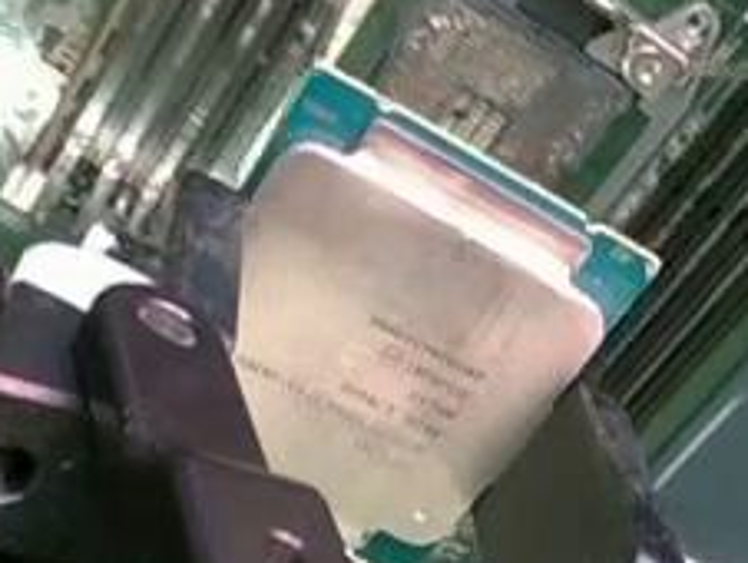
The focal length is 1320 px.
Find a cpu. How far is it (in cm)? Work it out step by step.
Pixel: (418, 332)
Edge pixels: (239, 234), (537, 419)
Apparent size = sqrt((537 - 239)^2 + (419 - 234)^2) = 351 px
Actual size ≈ 4.0 cm
Distance from the camera = focal length * actual size / apparent size = 1320 * 4.0 / 351 = 15.0 cm
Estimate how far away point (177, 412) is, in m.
0.10
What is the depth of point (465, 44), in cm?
28.1
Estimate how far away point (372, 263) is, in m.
0.14
